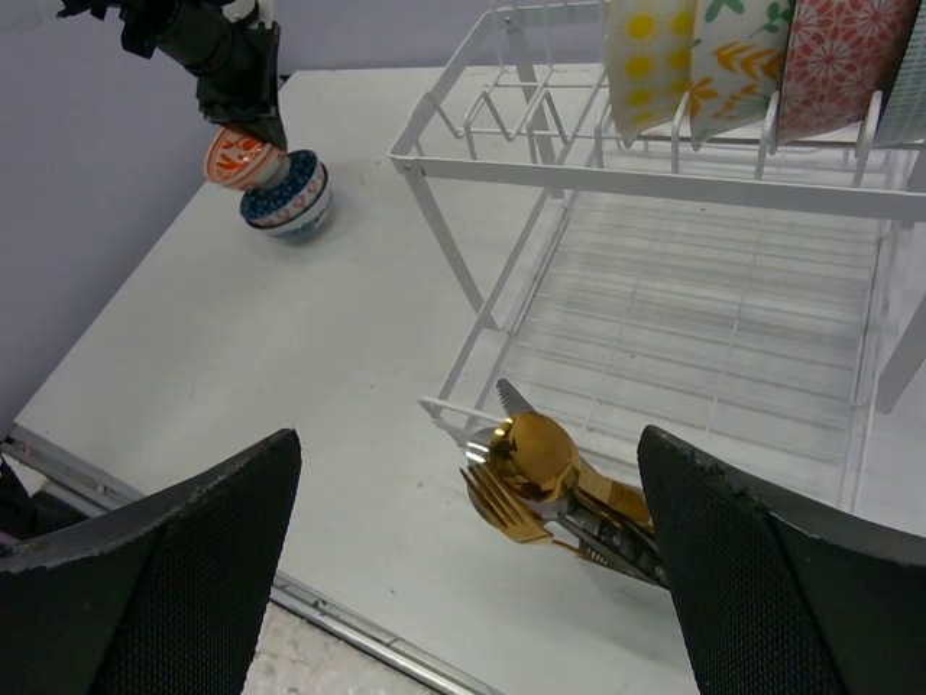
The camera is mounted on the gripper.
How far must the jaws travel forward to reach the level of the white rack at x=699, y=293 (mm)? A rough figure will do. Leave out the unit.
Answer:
288
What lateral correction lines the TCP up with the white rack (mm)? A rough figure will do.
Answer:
right 203
